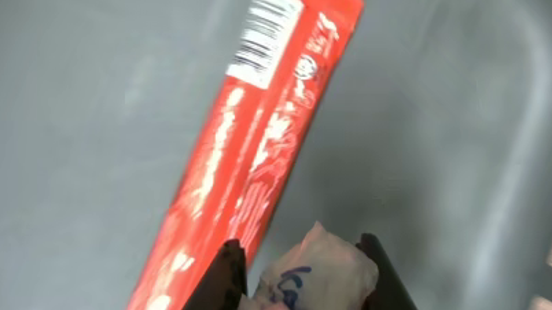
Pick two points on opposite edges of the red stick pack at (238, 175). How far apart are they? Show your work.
Actual size: about 3.3 cm
Endpoints: (193, 156), (281, 194)
Size in pixels = sqrt((281 - 193)^2 + (194 - 156)^2) = 96 px
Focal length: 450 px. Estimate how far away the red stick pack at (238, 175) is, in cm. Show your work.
Distance from the camera = focal length * actual size / size in pixels = 450 * 3.3 / 96 = 15.5 cm
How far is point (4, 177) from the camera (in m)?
0.143
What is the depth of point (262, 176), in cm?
15.3
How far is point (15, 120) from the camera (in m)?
0.144
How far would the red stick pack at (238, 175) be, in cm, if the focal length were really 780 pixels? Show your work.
Distance from the camera = focal length * actual size / size in pixels = 780 * 3.3 / 96 = 26.8 cm
